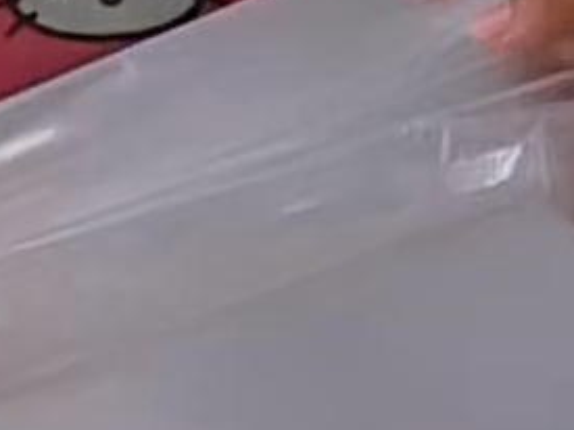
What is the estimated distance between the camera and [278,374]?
600mm

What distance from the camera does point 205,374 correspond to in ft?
1.97

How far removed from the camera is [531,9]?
1.382 feet

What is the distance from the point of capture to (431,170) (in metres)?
0.42

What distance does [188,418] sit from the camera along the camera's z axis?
60.1 cm

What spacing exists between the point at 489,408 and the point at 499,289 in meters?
0.05

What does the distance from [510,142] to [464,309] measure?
183 millimetres

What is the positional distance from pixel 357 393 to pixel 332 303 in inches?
1.44

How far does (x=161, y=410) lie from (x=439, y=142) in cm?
22.5

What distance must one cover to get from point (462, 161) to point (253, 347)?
0.21 m

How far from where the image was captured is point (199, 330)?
0.60 m

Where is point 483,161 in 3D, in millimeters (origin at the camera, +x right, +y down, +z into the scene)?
(53, -14, 412)

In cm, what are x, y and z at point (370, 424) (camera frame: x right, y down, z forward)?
(3.3, 8.2, 59.9)

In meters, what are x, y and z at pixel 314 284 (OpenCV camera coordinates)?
(0.011, 0.027, 0.596)

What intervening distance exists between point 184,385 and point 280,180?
194 mm

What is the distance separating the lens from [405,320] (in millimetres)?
592

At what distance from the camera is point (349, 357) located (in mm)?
598

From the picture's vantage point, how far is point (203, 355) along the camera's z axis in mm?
599
